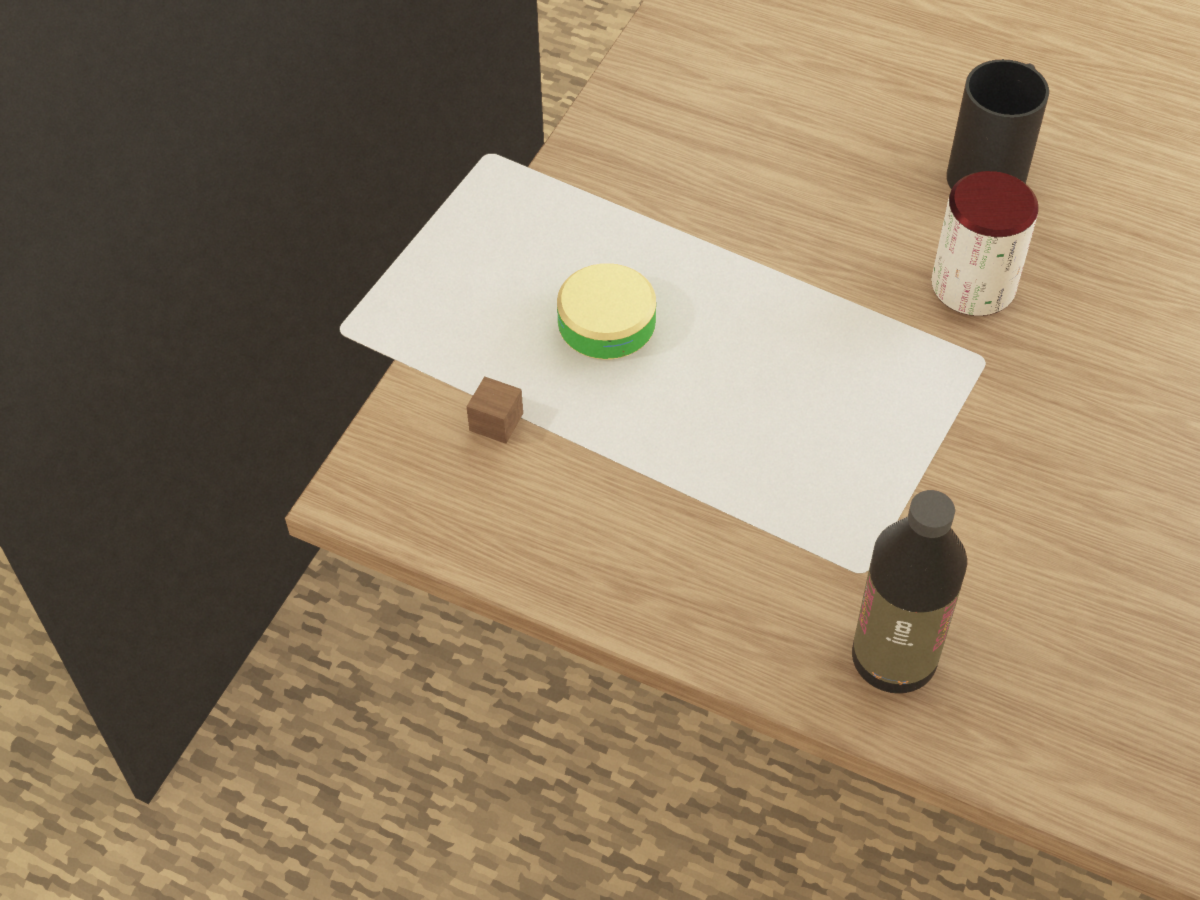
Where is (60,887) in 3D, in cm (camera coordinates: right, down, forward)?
(-66.0, 53.5, 217.6)

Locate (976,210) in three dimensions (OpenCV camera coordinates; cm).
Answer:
(31.1, -19.8, 147.0)

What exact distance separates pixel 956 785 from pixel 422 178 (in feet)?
4.25

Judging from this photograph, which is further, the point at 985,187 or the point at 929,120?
the point at 929,120

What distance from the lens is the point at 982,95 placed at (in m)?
1.60

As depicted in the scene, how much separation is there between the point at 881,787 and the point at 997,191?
0.99 meters

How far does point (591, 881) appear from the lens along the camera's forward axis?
2174mm

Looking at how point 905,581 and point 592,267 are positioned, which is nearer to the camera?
point 905,581

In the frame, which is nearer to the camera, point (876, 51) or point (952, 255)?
point (952, 255)

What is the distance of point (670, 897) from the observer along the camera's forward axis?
2.16 meters

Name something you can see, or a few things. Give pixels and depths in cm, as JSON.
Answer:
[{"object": "can", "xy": [984, 242], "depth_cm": 146.7}, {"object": "bottle", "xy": [910, 596], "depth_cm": 122.3}]

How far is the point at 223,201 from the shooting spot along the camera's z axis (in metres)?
1.88

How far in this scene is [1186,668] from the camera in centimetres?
134.6

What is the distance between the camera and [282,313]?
209.6 centimetres

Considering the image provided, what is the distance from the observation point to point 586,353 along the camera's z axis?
1517mm

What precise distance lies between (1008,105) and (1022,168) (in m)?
0.06

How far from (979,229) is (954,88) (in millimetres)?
302

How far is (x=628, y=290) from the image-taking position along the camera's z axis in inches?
59.89
